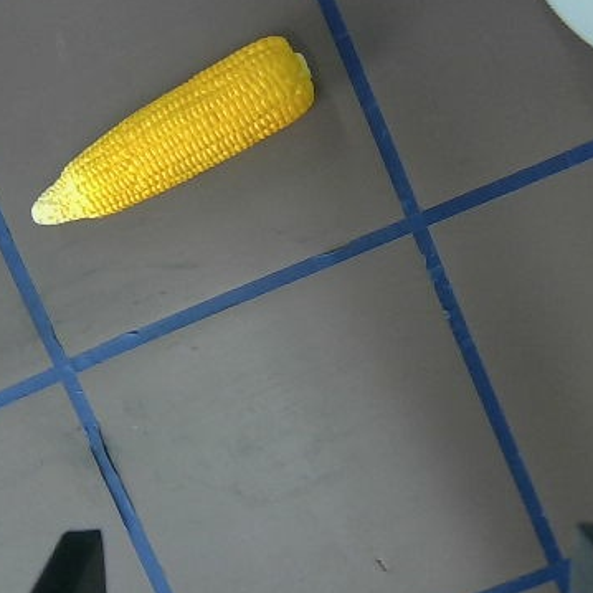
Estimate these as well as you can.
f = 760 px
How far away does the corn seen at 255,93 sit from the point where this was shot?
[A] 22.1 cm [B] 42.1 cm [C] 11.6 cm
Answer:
B
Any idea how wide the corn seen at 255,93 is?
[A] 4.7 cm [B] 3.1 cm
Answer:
A
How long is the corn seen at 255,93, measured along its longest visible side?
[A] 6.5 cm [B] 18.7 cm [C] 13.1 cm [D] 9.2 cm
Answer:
B
